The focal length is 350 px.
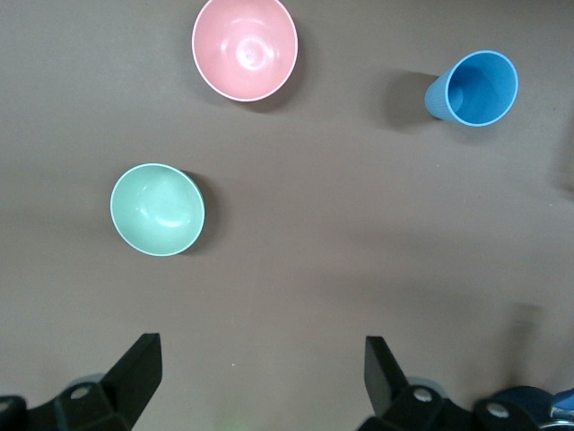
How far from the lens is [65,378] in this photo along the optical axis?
0.62 meters

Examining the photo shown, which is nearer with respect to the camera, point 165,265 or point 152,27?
point 152,27

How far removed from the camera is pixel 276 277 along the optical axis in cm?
56.9

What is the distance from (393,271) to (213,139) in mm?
351

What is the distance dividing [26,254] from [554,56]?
86.5 centimetres

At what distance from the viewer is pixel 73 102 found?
1.689 ft

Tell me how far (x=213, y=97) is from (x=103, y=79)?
6.43 inches

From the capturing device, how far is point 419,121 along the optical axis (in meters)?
0.51

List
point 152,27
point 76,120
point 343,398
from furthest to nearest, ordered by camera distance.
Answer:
1. point 343,398
2. point 76,120
3. point 152,27

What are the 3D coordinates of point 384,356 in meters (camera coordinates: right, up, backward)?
(0.035, -0.052, -0.127)

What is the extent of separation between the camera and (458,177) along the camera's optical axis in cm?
52.5

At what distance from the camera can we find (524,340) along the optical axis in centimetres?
58.3

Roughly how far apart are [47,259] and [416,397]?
0.64m

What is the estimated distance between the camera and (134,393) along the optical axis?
0.12m

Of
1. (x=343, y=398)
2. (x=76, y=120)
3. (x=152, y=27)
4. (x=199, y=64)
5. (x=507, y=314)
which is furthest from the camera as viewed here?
(x=343, y=398)

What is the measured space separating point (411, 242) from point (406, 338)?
6.65 inches

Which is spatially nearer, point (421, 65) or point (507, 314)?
point (421, 65)

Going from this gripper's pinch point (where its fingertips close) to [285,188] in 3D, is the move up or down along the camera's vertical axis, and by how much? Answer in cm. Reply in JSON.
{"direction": "up", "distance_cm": 10.4}

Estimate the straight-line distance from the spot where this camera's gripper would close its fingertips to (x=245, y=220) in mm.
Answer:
394

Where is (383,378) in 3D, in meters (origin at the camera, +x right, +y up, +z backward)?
(0.032, -0.055, -0.118)

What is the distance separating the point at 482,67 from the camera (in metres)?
0.43

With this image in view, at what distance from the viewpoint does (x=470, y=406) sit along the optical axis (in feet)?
2.00

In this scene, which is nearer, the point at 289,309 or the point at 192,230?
the point at 192,230

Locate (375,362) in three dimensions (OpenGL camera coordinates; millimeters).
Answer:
(32, -54, -129)

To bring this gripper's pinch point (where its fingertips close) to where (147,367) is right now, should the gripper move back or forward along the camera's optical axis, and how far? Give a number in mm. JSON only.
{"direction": "back", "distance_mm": 29}

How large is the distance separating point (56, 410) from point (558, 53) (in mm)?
654

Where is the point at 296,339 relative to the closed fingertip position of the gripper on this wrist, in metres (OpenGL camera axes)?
(0.023, -0.151, -0.430)
